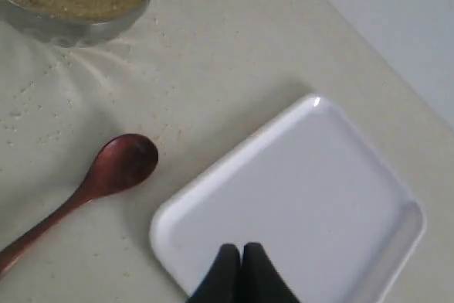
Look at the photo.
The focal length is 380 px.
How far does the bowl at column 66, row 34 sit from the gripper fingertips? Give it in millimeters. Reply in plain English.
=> Measured at the fingertips, my distance to the bowl at column 66, row 34 is 232 mm.
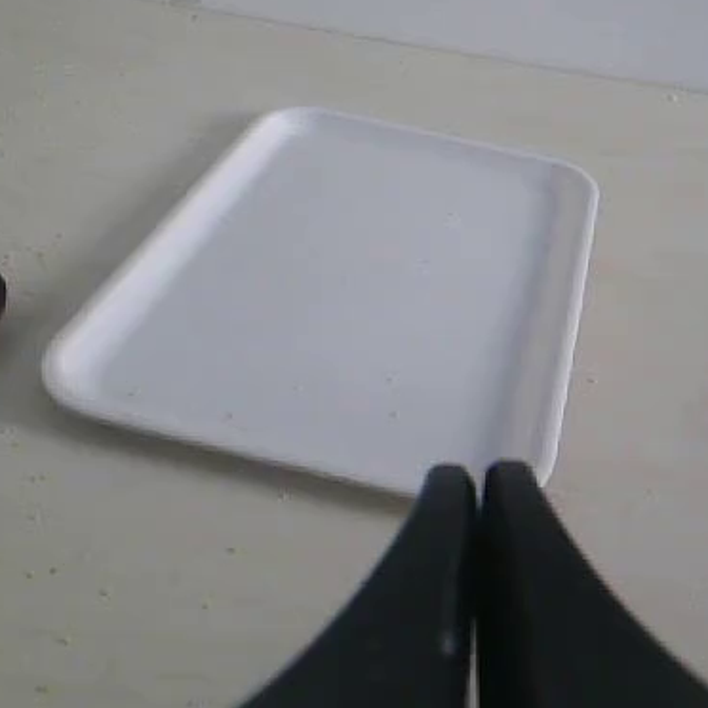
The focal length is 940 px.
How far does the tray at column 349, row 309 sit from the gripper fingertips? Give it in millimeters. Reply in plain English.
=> Measured at the fingertips, my distance to the tray at column 349, row 309 is 303 mm.
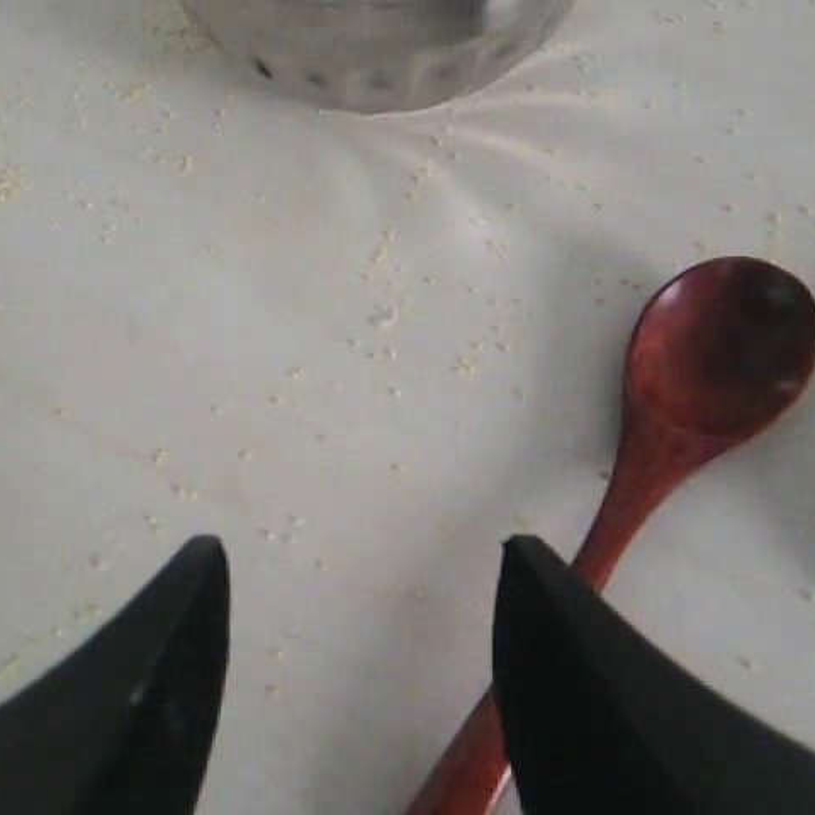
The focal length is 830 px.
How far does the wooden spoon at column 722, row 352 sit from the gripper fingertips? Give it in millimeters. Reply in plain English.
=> Measured at the fingertips, my distance to the wooden spoon at column 722, row 352 is 131 mm.
